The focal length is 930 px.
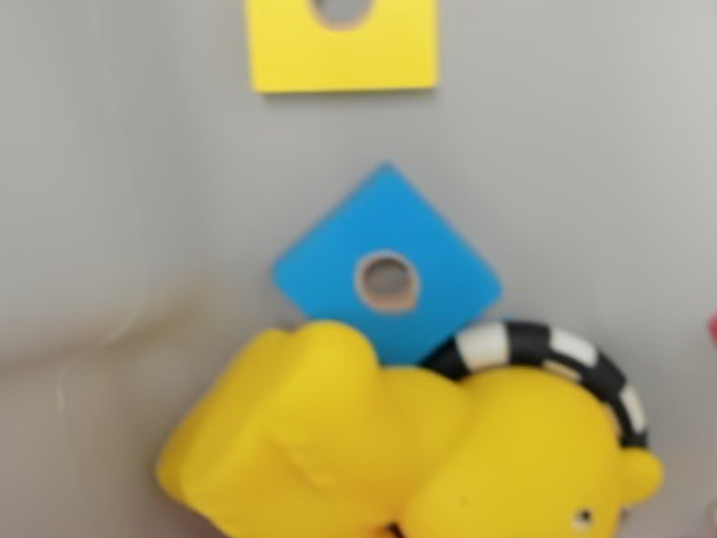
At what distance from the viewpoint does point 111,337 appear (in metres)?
0.175

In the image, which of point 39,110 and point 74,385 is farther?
point 74,385

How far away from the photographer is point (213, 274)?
0.197 meters

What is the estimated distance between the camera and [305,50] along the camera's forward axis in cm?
17.5

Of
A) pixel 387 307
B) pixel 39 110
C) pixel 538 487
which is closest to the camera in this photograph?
pixel 39 110

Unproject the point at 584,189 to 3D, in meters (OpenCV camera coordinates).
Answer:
(0.047, -0.016, 0.191)

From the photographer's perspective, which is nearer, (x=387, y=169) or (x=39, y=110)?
(x=39, y=110)

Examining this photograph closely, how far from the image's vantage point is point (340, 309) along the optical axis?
191 mm

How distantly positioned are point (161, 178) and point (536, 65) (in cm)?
7.6

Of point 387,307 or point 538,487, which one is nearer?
point 538,487

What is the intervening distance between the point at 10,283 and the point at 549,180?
0.342ft

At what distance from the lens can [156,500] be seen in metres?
0.203

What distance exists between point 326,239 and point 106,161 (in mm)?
45

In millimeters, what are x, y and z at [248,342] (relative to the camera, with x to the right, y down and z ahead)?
(-24, 16, 203)

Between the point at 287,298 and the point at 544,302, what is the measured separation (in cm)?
5.5

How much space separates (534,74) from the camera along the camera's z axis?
0.183 m

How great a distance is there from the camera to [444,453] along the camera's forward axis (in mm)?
175

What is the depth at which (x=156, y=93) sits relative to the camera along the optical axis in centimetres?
17.8

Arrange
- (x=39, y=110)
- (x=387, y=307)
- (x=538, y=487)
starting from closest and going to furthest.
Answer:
(x=39, y=110) < (x=538, y=487) < (x=387, y=307)

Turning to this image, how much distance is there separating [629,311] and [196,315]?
0.092 meters

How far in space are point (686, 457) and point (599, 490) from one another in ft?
0.150

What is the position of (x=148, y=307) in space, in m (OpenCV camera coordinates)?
(-0.039, 0.007, 0.177)

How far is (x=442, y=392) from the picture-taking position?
0.178 m
